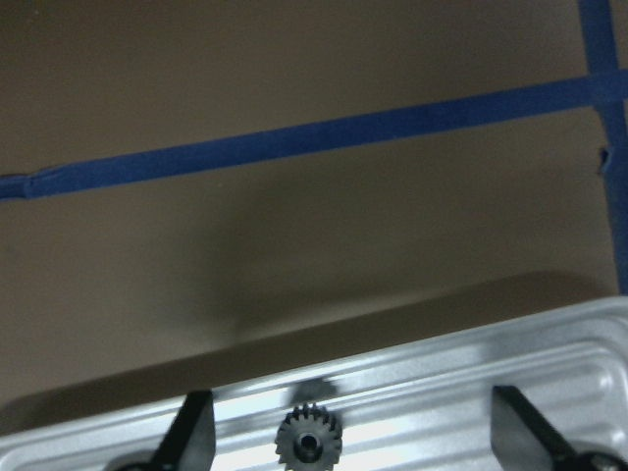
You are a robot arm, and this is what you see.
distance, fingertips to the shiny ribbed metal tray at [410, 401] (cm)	2.1
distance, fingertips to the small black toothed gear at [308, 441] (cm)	2.0
